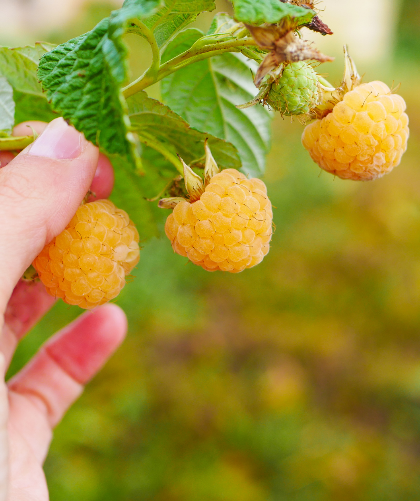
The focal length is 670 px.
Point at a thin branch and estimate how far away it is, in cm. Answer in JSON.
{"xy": [154, 47], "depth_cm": 12.4}
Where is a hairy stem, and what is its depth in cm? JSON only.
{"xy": [186, 61], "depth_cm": 12.9}
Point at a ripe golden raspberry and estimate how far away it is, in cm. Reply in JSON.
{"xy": [90, 256], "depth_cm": 13.0}
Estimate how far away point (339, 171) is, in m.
0.138
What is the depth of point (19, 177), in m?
0.130
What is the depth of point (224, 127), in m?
0.165
